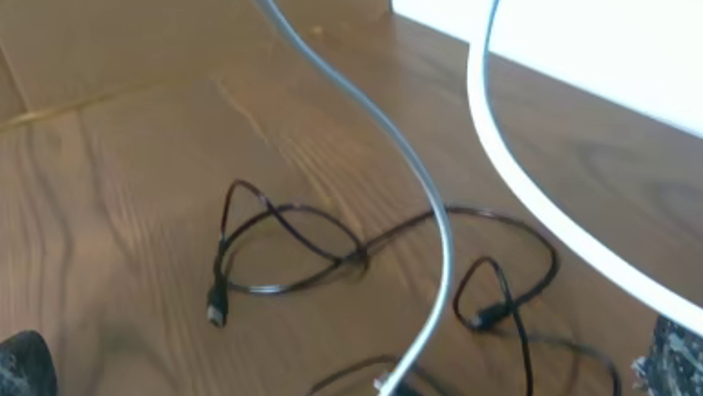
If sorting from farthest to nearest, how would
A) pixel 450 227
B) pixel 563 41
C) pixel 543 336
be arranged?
pixel 563 41
pixel 450 227
pixel 543 336

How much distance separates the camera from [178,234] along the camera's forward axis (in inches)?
22.06

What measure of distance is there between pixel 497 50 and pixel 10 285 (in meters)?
0.644

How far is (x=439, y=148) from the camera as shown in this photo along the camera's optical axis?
632mm

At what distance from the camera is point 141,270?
20.60 inches

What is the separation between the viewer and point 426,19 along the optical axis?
92.7 cm

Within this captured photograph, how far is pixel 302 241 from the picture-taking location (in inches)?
20.92

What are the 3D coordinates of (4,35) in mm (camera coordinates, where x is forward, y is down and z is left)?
(749, -213, 455)

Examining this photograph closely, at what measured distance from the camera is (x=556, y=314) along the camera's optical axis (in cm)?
43.1

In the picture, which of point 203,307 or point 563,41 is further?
point 563,41

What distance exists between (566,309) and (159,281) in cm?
32.9

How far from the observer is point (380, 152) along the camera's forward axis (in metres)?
0.639

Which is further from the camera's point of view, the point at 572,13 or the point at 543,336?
the point at 572,13

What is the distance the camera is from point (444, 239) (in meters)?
0.505

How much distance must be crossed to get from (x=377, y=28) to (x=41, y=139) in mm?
528

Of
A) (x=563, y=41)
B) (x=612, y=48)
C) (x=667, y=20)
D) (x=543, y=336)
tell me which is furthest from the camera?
(x=563, y=41)

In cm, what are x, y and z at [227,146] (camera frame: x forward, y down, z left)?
(69.2, -6.0, 14.6)

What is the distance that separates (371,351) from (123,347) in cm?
19.1

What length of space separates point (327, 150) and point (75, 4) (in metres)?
0.416

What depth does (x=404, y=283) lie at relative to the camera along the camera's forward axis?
47.3 centimetres

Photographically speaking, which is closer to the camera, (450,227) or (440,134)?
(450,227)

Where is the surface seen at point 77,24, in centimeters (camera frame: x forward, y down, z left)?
(78.2, -23.6, 37.2)

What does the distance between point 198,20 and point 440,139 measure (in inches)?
16.96
